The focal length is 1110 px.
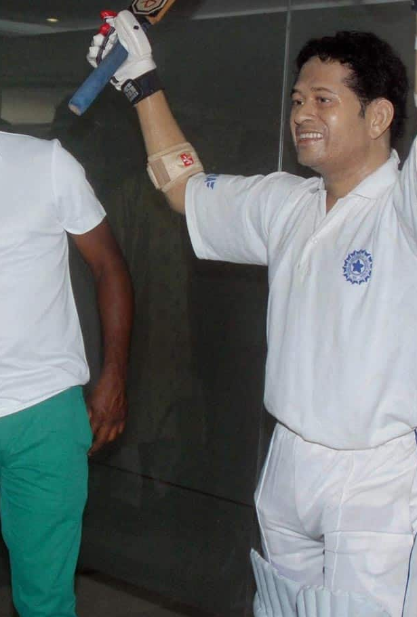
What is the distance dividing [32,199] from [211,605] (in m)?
1.14

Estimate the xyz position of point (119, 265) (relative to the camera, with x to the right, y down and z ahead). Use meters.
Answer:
(-0.19, -0.09, 2.37)

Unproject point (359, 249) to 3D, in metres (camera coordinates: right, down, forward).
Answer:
(0.24, -0.10, 1.82)

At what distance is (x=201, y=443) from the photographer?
281cm

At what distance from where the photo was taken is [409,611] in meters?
1.80

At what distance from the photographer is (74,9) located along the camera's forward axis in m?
3.12

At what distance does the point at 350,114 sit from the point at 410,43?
1.76 ft

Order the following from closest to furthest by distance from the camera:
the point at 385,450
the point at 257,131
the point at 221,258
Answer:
the point at 385,450 < the point at 221,258 < the point at 257,131

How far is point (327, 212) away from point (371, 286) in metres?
0.19

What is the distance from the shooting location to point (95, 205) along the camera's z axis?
7.73 ft

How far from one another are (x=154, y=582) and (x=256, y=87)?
4.30 feet

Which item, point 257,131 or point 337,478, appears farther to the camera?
point 257,131

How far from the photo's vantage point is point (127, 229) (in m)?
3.02

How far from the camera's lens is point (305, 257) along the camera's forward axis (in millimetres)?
1899

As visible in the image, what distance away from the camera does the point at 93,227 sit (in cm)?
234

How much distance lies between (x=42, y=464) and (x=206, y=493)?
0.68m

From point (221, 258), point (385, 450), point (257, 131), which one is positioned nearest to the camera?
point (385, 450)

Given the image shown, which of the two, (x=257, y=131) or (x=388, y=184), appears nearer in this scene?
(x=388, y=184)

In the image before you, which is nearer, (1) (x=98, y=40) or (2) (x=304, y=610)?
(2) (x=304, y=610)

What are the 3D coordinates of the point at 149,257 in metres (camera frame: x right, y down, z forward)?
(-0.16, -0.14, 2.95)

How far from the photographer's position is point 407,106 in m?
2.36

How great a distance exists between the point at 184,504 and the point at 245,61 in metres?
1.12

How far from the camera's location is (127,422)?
3.02 m
